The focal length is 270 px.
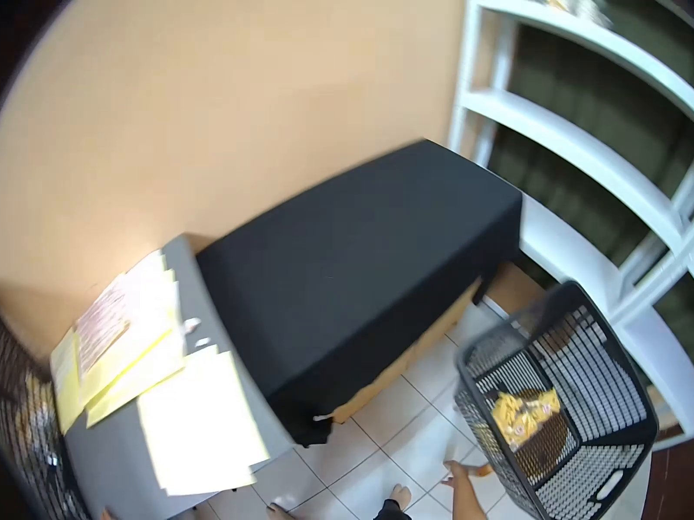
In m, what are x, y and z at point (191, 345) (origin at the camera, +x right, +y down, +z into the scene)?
(-0.251, 0.130, 0.357)

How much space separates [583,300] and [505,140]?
797mm

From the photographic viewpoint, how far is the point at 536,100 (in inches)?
28.07

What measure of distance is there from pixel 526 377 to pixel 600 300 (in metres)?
0.447

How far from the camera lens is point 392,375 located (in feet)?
3.378

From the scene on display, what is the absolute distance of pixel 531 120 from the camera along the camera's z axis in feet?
2.269

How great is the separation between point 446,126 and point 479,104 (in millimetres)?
181

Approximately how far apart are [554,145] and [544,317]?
0.553m

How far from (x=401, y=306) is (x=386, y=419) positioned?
0.778 m

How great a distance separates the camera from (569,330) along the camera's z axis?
548 mm

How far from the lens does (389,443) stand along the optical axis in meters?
0.952

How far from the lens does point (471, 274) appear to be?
0.697 m

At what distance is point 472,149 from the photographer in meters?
1.125

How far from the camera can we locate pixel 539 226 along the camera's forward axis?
2.661 feet

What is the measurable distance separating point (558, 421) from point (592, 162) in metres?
0.850

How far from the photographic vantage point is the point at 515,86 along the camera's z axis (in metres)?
0.750

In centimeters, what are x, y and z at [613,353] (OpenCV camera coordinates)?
(68.0, 23.6, 39.3)

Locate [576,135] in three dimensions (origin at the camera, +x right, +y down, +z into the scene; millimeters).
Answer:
(814, -480, 620)
